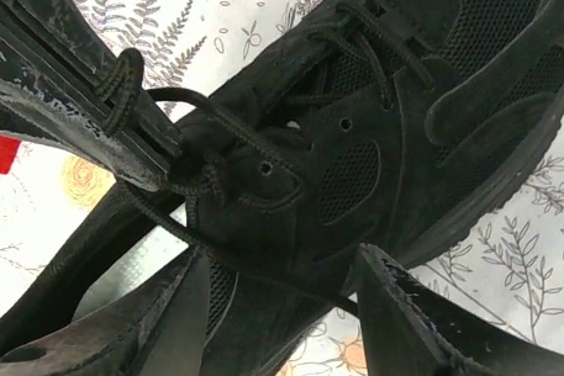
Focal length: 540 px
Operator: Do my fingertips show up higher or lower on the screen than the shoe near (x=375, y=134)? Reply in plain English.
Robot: The fingertips are lower in the photo.
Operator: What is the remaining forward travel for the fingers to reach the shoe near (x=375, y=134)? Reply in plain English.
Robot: Counting only the direction the gripper points, the shoe near (x=375, y=134) is ahead of the jaw tips by 45mm.
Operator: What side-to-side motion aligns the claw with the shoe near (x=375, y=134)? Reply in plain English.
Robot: Measured sideways from the fingers, the position of the shoe near (x=375, y=134) is 31mm to the right.
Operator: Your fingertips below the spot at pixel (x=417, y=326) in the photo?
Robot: No.
